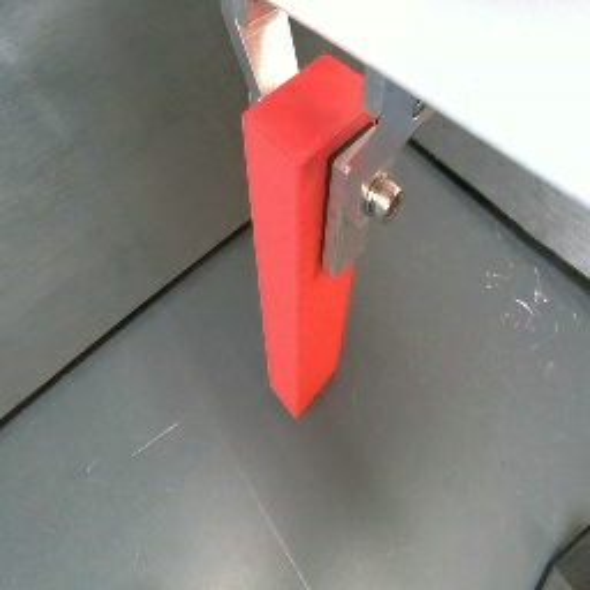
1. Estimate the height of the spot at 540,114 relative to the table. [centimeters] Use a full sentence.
The spot at 540,114 is 18.3 cm above the table.
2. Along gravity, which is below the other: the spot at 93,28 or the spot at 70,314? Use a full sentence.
Of the spot at 93,28 and the spot at 70,314, the spot at 70,314 is lower.
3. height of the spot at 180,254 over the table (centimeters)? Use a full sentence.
Relative to the table, the height of the spot at 180,254 is 1.6 cm.
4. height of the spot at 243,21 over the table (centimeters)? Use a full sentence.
Measured up from the table, the spot at 243,21 is at 15.9 cm.
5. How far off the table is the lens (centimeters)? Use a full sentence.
The lens's height over the table is 21.9 cm.
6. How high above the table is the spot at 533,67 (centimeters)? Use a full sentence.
Relative to the table, the height of the spot at 533,67 is 18.6 cm.
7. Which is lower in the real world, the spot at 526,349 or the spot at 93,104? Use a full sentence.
The one that's lower is the spot at 526,349.
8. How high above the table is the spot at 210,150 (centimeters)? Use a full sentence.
The spot at 210,150 is 4.5 cm above the table.
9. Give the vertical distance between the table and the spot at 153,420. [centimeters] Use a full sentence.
Measured up from the table, the spot at 153,420 is at 0.0 cm.
